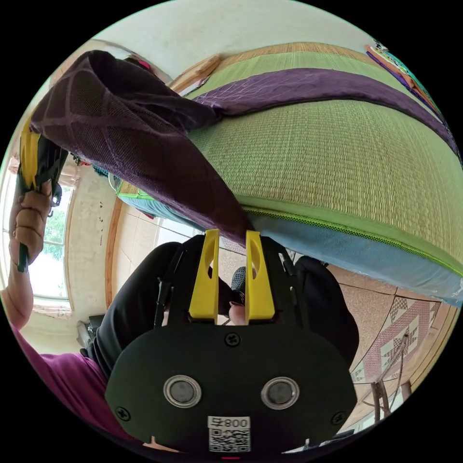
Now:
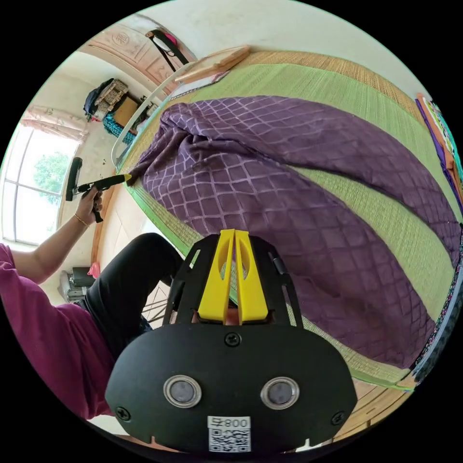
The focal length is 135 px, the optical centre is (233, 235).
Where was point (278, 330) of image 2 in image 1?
on the gripper
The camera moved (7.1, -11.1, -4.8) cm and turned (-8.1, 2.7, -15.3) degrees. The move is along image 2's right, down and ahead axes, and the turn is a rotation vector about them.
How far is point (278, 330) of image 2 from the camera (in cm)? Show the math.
Same point in image 1: it moves with the camera, so can't triangulate
Depth by eye ≈ 4.7 cm
